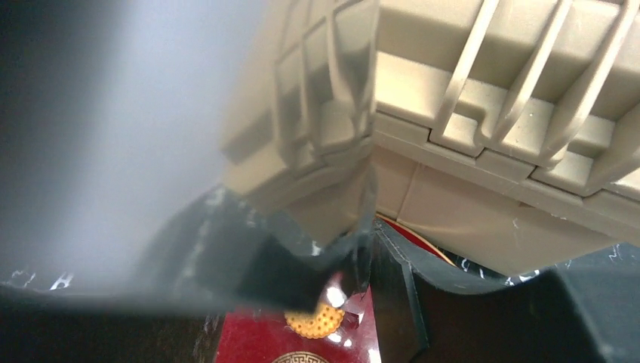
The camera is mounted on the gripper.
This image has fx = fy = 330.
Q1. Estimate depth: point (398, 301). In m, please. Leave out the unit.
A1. 0.086

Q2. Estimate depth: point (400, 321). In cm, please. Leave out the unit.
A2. 8.4

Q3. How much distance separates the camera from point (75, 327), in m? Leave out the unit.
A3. 0.047

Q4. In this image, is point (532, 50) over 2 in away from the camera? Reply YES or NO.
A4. YES

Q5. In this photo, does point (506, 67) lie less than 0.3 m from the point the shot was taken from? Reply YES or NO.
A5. YES

